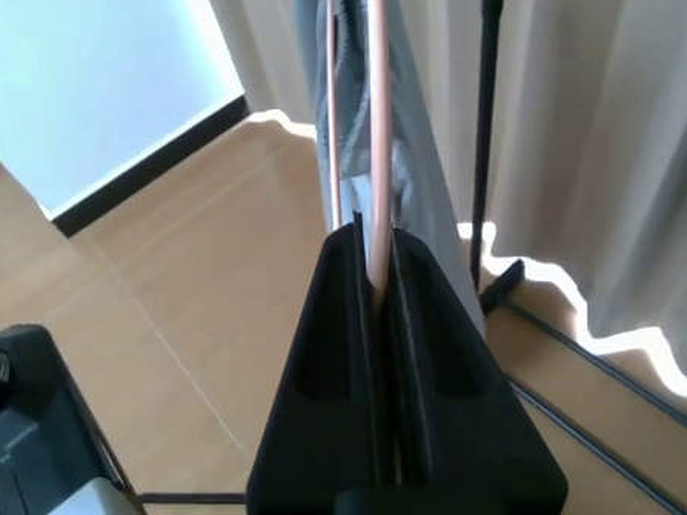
The range from the camera to the surface at (574, 8) is 0.76 meters.
By my estimate, the surface at (146, 248) is 1.66 meters from the camera.
Relative to the surface at (601, 79), the surface at (282, 240) is further back by 0.73 meters.
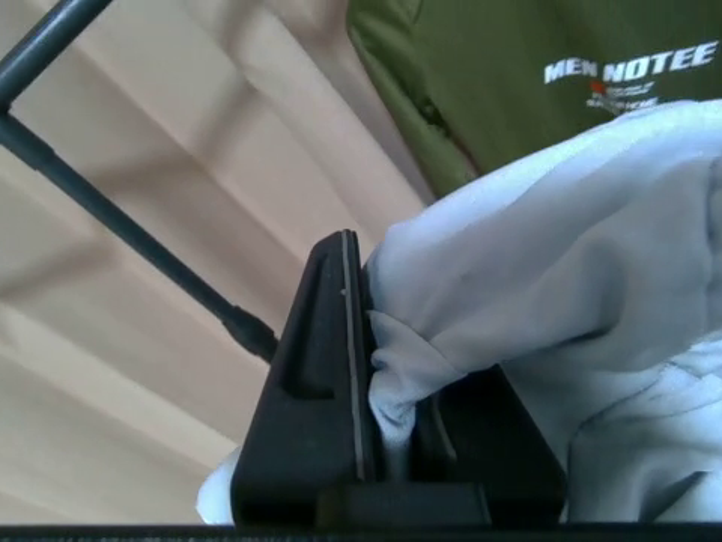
The range from the camera to the surface at (63, 471) is 0.72 meters.
By my estimate, the surface at (191, 219) is 0.63 meters from the camera.
Relative to the surface at (444, 91), the surface at (136, 482) is further back by 0.21 meters.
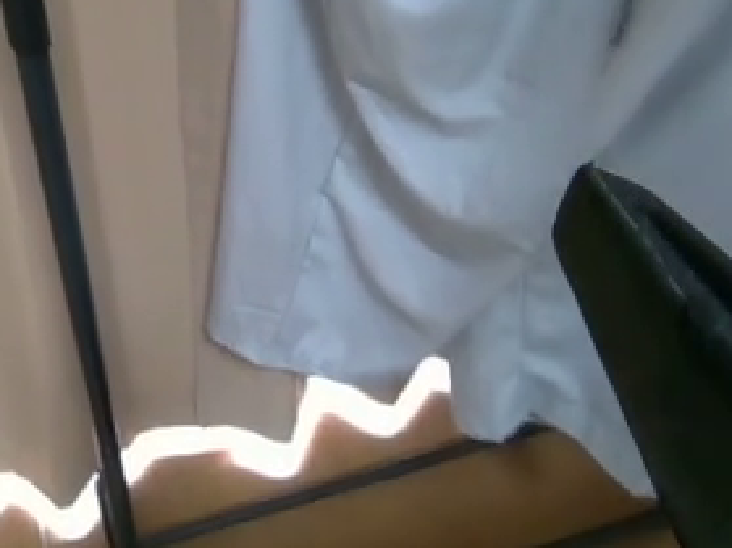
The range from the camera to the surface at (352, 347) is 1.00 meters.
By my estimate, the surface at (229, 384) is 1.13 meters from the camera.
Relative to the surface at (379, 64), the surface at (507, 431) is further back by 0.26 meters.
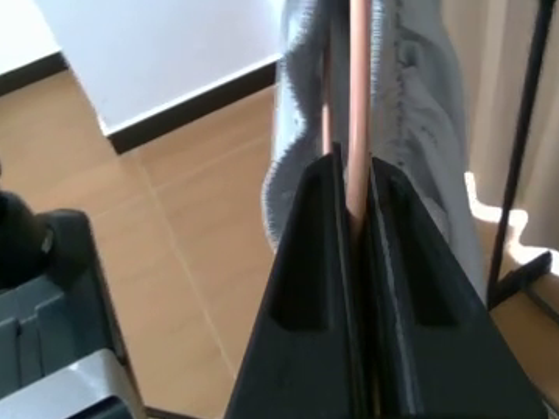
The range from the camera to the surface at (158, 264) is 1.56 meters.
By my estimate, the surface at (164, 64) is 1.86 meters from the camera.
